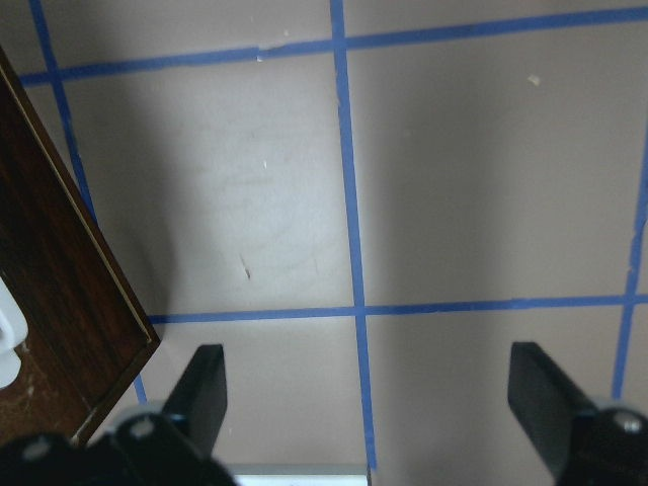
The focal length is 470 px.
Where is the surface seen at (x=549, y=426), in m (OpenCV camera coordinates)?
(0.054, 0.046, 0.117)

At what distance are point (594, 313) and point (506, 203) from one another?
13.7cm

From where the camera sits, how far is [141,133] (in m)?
0.400

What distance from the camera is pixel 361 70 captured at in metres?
0.370

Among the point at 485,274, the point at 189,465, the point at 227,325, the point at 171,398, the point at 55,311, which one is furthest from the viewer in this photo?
the point at 227,325

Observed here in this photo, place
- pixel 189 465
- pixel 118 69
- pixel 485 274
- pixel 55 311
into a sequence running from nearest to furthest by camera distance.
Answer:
pixel 189 465 → pixel 55 311 → pixel 118 69 → pixel 485 274

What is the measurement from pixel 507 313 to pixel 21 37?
0.474 m

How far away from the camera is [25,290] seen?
0.336m

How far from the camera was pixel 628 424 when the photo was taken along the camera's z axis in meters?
0.097

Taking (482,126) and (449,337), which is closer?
(482,126)

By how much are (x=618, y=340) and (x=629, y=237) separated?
0.335 ft

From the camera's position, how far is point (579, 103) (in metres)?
0.367

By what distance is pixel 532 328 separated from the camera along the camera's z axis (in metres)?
0.439

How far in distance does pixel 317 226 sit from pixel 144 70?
0.623ft

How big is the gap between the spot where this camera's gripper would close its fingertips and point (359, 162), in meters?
0.259

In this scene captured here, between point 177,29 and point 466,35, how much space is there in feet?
0.729

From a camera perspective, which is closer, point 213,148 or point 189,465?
point 189,465

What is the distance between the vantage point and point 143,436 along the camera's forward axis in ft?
0.316

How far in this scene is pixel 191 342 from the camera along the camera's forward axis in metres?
0.471

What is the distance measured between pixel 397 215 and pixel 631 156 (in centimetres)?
19.1

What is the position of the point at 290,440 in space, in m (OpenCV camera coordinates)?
(-0.045, 0.214, 0.507)

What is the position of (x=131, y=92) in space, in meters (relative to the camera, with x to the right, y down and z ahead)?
(-0.165, -0.122, 0.388)

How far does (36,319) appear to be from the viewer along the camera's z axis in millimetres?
338

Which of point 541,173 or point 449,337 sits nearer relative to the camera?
point 541,173

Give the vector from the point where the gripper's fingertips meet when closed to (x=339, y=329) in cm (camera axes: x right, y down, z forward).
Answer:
(-0.4, 4.6, 29.5)

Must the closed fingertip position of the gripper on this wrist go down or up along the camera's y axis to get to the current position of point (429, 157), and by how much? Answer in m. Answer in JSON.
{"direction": "up", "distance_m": 0.108}

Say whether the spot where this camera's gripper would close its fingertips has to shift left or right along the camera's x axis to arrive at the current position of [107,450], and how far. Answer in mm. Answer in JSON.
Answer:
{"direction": "left", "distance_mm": 56}
